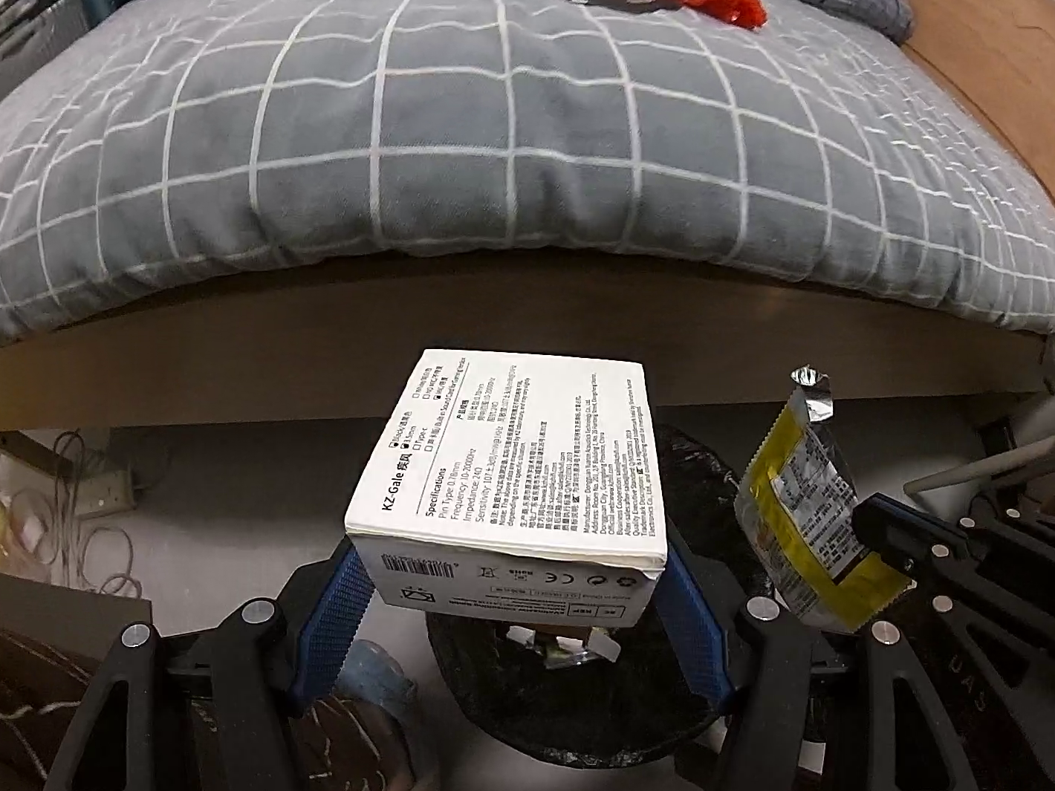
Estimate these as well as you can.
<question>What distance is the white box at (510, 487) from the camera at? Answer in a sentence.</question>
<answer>From where the picture was taken, the white box at (510, 487) is about 9.8 cm away.</answer>
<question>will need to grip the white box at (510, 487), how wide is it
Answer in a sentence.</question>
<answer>The real-world width of the white box at (510, 487) is close to 6.8 cm.</answer>
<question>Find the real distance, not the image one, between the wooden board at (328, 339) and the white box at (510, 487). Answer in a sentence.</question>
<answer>Measured in 3D, the distance from the wooden board at (328, 339) to the white box at (510, 487) is 19.1 cm.</answer>
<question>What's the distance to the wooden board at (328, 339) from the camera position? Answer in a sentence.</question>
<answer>The camera is separated from the wooden board at (328, 339) by 24.8 cm.</answer>
